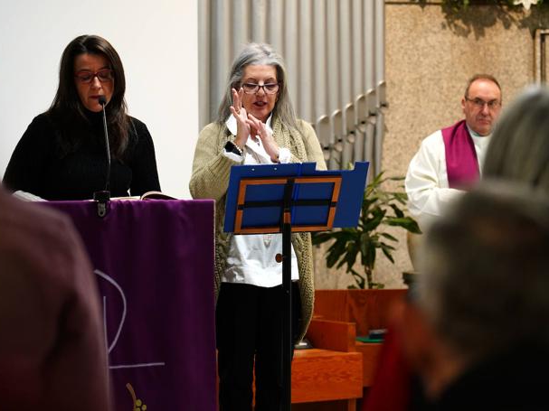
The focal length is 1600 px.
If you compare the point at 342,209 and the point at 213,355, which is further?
the point at 342,209

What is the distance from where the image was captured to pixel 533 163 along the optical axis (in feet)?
5.38

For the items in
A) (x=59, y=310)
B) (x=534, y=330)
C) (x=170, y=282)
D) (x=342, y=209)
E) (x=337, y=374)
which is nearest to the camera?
(x=534, y=330)

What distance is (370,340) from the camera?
796 centimetres

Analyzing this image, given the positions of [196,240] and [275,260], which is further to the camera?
[275,260]

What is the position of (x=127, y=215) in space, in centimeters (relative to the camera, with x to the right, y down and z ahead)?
(-42, 3, 457)

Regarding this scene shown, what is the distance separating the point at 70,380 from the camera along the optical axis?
1.60 meters

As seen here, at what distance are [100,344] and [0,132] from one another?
499 centimetres

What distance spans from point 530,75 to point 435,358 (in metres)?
8.72

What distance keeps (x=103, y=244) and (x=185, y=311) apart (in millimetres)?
314

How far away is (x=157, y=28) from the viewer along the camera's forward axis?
7.35m

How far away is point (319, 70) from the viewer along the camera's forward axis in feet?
29.7

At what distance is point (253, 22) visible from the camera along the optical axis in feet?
28.9

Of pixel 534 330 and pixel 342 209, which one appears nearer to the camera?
pixel 534 330

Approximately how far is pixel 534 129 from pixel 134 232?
2.98 m

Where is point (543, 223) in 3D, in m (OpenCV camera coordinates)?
(0.21, 0.01, 1.22)

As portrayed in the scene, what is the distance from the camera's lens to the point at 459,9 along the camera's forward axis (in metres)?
9.69

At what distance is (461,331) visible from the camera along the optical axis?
1.25m

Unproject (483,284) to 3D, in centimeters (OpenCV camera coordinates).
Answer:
(16, 6, 122)

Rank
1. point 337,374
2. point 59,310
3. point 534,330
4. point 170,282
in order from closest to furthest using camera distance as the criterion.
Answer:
point 534,330 < point 59,310 < point 170,282 < point 337,374

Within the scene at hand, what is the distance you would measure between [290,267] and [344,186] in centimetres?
33

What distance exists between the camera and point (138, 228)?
4.57 m

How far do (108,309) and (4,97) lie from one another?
2630 mm
